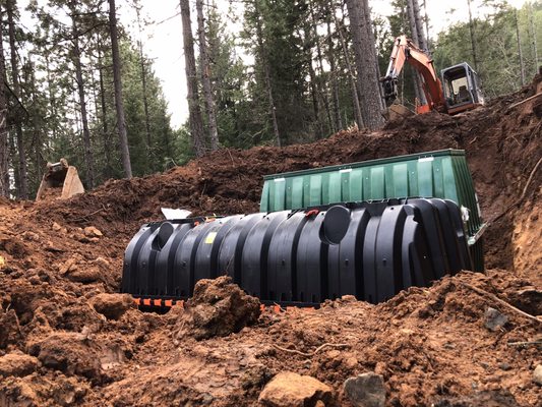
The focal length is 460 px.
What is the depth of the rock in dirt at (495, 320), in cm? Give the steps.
Edge pixels: (483, 319), (508, 319)
True size ≈ 13.8 cm
Size in pixels = 508 - 483 = 25 px
Depth = focal length · true size / size in pixels = 460 · 13.8 / 25 = 253.9 cm
